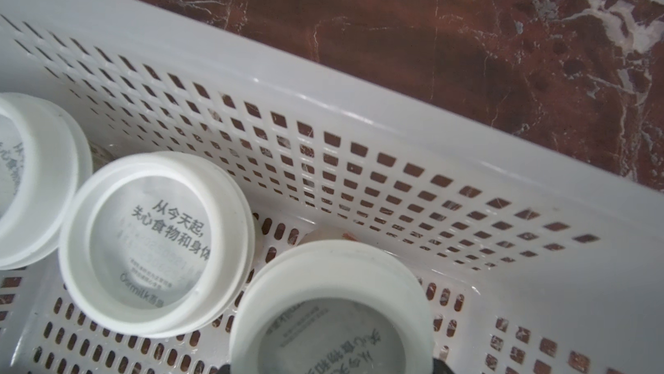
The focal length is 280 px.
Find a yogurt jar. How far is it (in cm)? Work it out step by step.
Location: (331, 343)
Opposite edges: (230, 351), (432, 351)
Span in pixels = 432 − 230 = 202 px
True span ≈ 6.2 cm
Depth = focal length × true span / span in pixels = 280 × 6.2 / 202 = 8.6 cm
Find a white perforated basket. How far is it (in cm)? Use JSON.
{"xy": [575, 273], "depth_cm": 11.6}
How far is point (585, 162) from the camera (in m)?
0.187
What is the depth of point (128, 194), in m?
0.110
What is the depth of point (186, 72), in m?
0.098
